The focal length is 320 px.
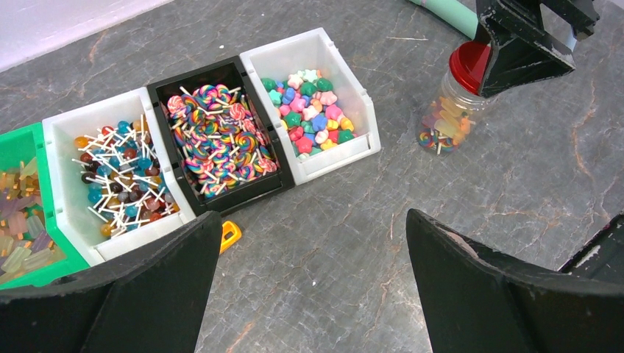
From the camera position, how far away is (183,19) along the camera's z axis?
0.54 m

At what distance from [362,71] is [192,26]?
0.30m

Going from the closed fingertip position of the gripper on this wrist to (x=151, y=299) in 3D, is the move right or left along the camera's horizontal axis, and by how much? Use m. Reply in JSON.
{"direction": "left", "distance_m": 0.043}

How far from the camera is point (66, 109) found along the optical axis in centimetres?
46.6

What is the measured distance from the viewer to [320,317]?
13.97 inches

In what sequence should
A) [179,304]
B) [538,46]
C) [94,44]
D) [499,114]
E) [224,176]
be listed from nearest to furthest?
[179,304], [538,46], [224,176], [499,114], [94,44]

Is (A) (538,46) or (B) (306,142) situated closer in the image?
(A) (538,46)

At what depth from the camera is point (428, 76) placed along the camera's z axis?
19.66 inches

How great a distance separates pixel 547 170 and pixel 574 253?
0.11 metres

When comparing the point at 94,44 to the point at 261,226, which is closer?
the point at 261,226

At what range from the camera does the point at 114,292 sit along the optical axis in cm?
7.0

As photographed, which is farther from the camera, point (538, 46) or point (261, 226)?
point (261, 226)

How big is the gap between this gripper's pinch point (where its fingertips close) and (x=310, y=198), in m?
0.26

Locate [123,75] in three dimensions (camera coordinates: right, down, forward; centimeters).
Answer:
(-30.2, -16.0, 49.3)

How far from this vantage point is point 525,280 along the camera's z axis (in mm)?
70

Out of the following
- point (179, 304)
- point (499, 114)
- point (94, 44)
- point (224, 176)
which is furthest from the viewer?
point (94, 44)

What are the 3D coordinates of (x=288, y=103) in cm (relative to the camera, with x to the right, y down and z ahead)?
(-3.9, -10.3, 44.3)

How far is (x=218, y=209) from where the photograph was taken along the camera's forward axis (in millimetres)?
370

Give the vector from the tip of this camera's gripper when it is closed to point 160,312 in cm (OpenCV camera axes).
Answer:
(-4.3, 2.0, -5.8)

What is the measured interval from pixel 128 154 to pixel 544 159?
55.4cm

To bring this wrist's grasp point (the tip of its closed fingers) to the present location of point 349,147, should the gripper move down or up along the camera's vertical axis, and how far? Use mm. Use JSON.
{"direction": "up", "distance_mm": 56}

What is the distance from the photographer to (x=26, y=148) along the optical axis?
1.230 feet

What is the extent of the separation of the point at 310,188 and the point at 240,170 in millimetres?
94

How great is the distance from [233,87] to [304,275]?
0.26 meters

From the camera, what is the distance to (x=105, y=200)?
375 millimetres

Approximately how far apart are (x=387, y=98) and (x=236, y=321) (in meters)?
0.36

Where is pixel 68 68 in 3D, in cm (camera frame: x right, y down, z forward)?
(-39.3, -17.3, 49.8)
